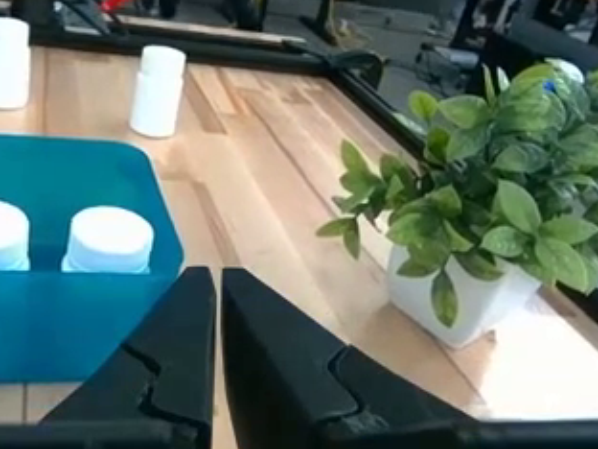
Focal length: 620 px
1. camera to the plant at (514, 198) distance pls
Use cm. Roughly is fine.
~31 cm.
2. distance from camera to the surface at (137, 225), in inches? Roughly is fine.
~10 in.
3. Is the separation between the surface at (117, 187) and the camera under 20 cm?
Nope.
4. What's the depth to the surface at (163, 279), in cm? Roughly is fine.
~24 cm.
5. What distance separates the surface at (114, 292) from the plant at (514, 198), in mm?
~185 mm.
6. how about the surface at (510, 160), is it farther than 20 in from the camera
Nope.
